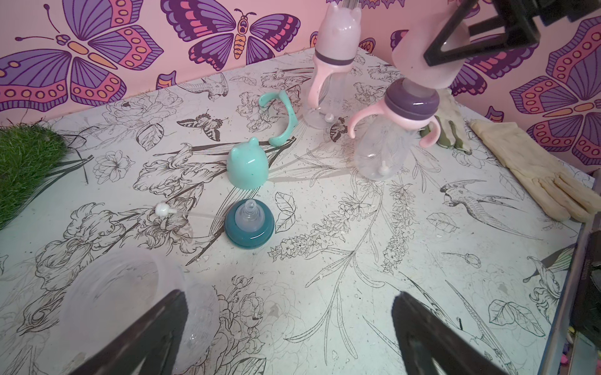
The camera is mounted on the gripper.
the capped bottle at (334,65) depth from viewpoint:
334 mm
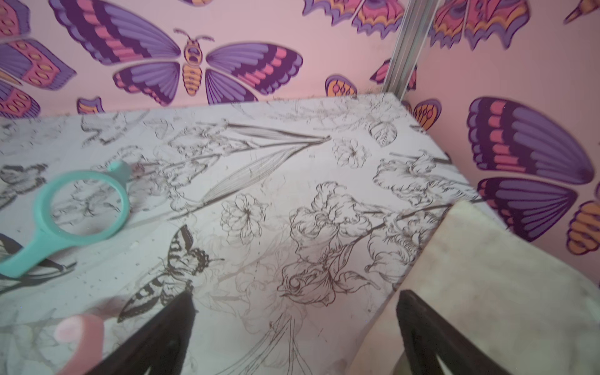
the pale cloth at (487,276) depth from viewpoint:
195 mm
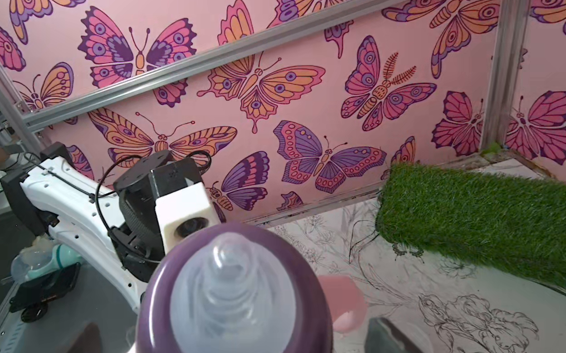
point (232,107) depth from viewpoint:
670 mm
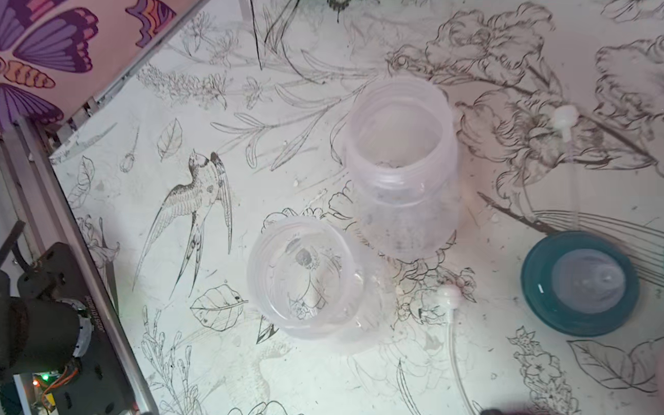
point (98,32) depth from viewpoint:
479 mm
